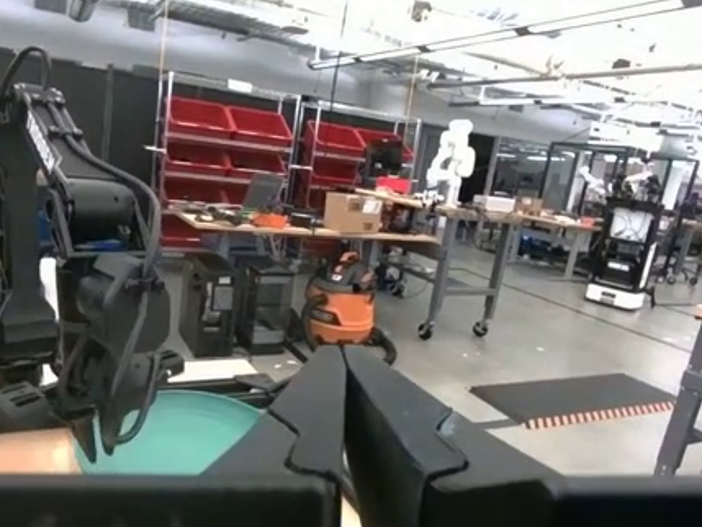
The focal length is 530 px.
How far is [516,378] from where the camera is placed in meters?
3.476

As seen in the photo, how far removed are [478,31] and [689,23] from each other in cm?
164.8

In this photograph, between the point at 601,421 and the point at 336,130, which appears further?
the point at 336,130

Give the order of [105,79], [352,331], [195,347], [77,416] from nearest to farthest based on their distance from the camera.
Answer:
[77,416] → [195,347] → [352,331] → [105,79]

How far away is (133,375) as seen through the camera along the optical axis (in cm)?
43.6

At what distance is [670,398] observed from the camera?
3.572 meters

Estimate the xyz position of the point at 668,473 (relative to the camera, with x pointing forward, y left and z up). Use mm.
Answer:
(2533, -1413, -947)

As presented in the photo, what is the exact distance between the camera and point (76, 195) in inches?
16.44

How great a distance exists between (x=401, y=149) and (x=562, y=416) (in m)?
2.645

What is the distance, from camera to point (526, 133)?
6157 millimetres

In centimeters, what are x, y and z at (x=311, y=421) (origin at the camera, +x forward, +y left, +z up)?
(7.1, 0.5, -2.1)

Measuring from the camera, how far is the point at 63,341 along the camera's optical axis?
0.449 metres

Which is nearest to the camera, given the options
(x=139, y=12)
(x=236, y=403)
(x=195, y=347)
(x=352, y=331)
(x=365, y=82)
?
(x=236, y=403)

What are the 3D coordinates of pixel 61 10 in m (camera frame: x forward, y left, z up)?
(4.303, 2.481, 2.174)

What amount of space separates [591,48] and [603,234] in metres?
1.939

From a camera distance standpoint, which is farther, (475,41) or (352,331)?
(475,41)

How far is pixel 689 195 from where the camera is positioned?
5.858 m

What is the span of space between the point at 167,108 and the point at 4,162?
369.5cm

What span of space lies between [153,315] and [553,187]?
6.170m

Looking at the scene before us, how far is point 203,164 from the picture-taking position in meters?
4.083

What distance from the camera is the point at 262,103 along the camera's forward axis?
180.99 inches

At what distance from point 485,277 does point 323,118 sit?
2089 mm

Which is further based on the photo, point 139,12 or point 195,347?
point 139,12
